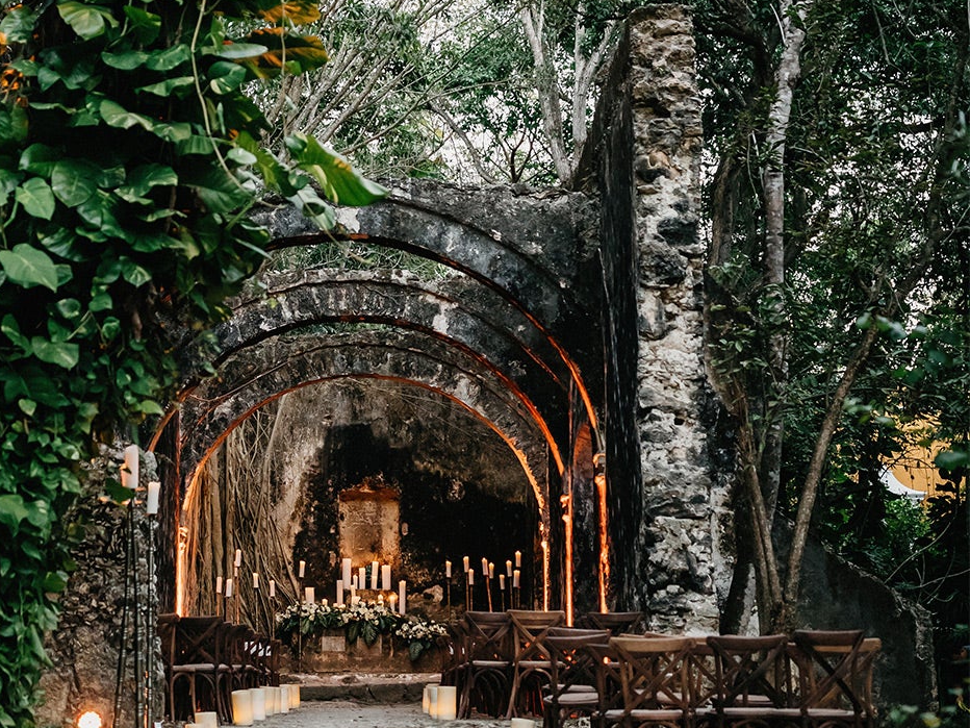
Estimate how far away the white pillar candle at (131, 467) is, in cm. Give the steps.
Endpoints: (132, 444), (131, 489)
Physical size ≈ 25.2 cm
Size in pixels = √((132 - 131)² + (489 - 444)²) = 45 px
Focal length ≈ 1180 px
Distance from the camera = focal length × physical size / size in pixels = 1180 × 25.2 / 45 = 660.8 cm
